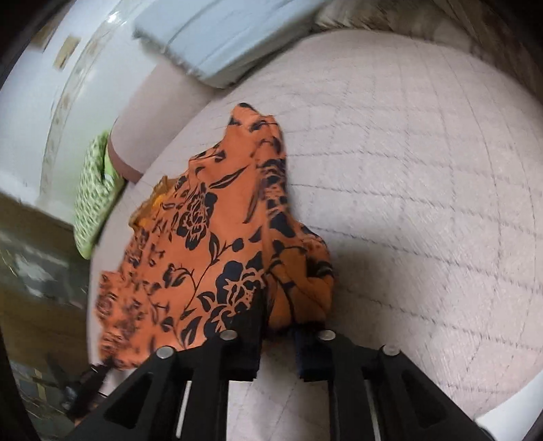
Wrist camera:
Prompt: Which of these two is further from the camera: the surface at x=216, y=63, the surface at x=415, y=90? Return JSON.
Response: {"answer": "surface at x=216, y=63"}

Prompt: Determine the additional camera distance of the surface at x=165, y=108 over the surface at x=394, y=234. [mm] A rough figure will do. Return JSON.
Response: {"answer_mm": 372}

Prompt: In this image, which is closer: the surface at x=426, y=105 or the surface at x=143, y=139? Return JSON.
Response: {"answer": "surface at x=426, y=105"}

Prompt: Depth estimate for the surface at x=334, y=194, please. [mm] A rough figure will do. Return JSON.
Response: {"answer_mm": 124}

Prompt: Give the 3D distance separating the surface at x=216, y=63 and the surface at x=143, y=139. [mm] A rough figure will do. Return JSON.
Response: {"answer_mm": 351}

